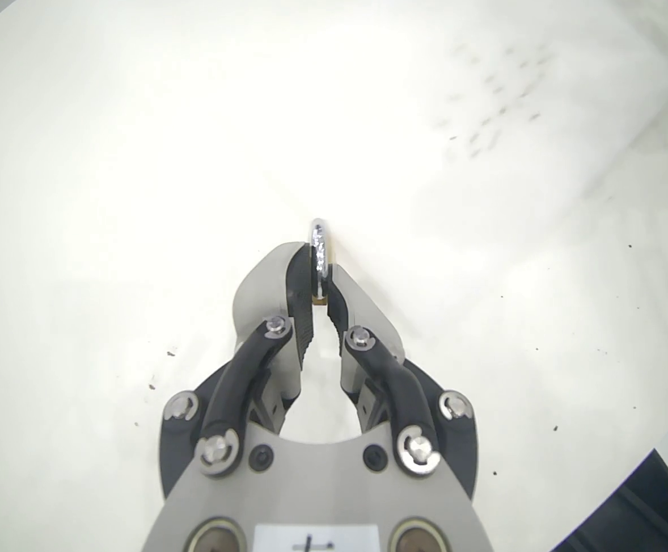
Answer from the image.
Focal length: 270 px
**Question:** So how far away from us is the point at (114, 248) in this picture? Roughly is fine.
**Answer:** Roughly 17 cm

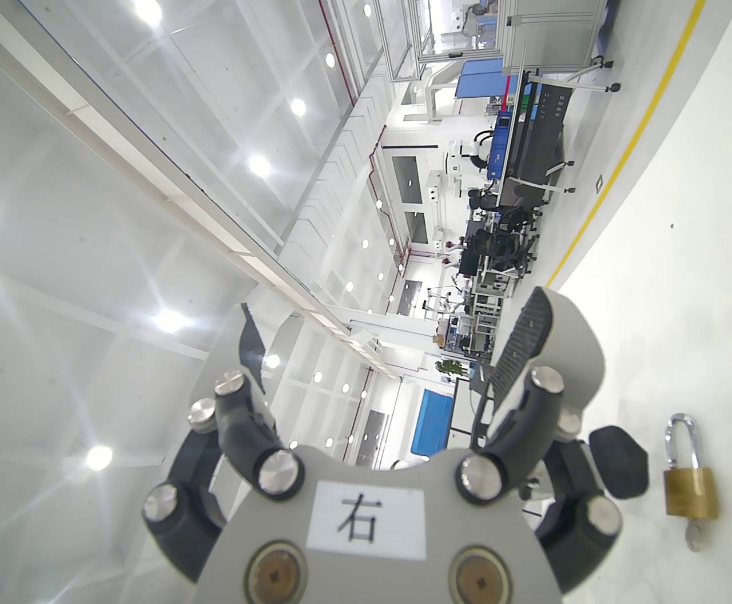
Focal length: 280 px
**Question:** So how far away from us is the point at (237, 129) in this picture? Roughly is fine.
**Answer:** Roughly 287 cm

